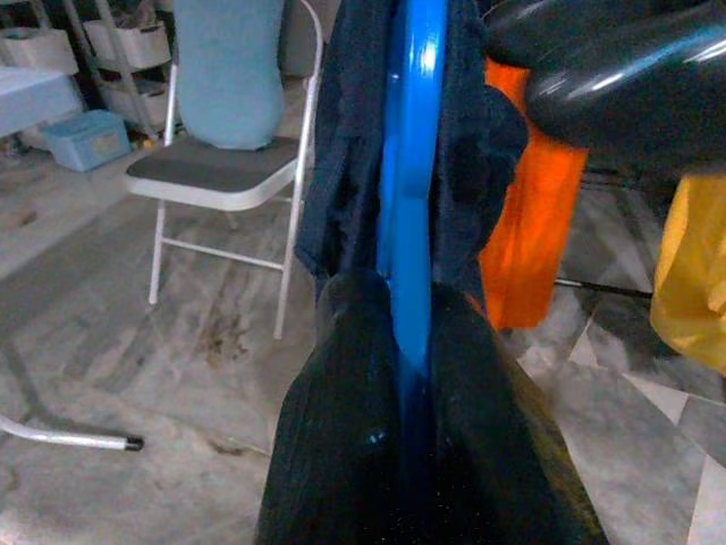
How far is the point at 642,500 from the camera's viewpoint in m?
0.852

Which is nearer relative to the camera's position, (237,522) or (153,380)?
(237,522)

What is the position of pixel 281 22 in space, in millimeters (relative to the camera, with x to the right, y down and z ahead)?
(-196, -561, 1049)

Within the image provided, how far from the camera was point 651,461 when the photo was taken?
35.85 inches

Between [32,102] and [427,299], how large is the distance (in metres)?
0.647

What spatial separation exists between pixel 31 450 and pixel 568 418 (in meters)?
1.104

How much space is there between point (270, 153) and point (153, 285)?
19.26 inches

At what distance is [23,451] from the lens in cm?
91.7

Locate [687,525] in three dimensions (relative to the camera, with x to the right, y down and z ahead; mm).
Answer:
(568, 456, 821)

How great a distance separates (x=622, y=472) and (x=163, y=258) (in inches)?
51.08

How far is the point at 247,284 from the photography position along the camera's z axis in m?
1.302

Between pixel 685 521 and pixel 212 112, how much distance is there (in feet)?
4.143

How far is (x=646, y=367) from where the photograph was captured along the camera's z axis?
3.598 ft

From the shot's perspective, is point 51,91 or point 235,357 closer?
point 51,91

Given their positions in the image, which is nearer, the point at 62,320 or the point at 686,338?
the point at 686,338

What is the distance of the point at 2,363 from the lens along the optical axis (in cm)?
109.6

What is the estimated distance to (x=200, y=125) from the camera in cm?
109.9

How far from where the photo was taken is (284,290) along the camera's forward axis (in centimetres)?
110.7

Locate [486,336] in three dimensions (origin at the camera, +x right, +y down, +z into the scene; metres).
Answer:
(0.018, 0.011, 0.072)

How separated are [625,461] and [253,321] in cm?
88.4

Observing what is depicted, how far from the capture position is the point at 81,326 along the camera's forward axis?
3.887ft

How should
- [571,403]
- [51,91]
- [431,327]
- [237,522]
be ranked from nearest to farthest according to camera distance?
[431,327] → [51,91] → [237,522] → [571,403]

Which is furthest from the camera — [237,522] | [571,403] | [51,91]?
[571,403]
